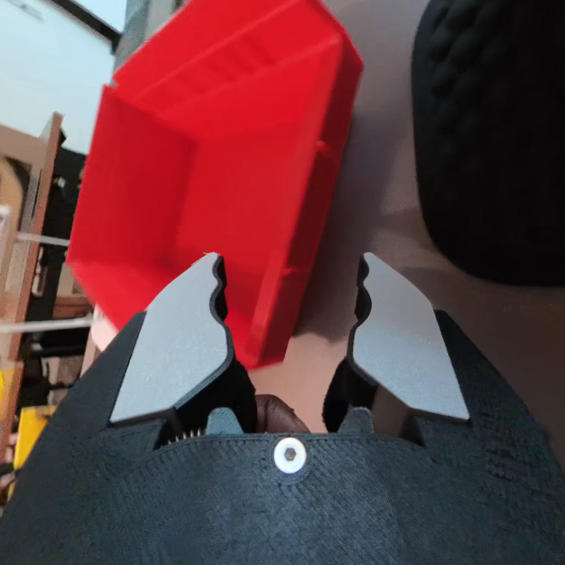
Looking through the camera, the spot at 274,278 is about 154 mm away.
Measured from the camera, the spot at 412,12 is 167 mm away.
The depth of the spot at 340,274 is 188 mm.
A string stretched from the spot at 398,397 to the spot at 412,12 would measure 241 mm.
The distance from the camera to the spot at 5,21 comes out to 3044 mm.
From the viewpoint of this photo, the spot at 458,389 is 64 mm away.
